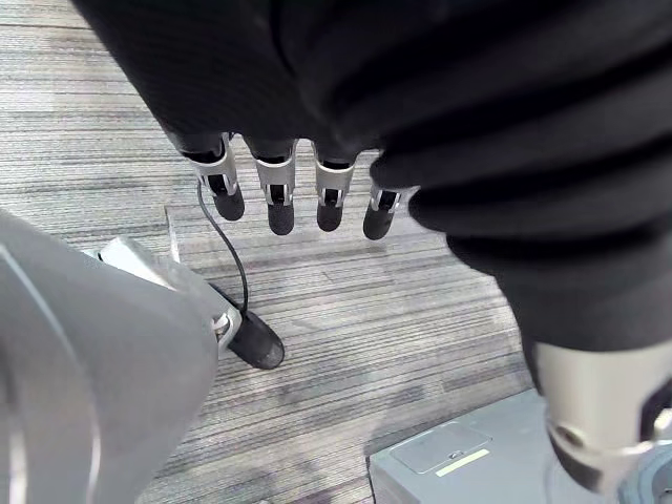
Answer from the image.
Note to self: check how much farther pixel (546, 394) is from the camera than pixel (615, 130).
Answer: 4.9 centimetres
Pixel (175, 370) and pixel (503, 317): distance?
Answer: 66.6 centimetres
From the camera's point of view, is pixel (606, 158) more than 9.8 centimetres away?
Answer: no
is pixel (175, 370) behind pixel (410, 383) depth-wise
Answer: no
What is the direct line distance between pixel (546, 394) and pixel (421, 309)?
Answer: 53.8 centimetres
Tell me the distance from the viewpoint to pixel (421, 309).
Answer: 62.2 centimetres
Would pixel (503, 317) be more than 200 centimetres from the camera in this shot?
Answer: no
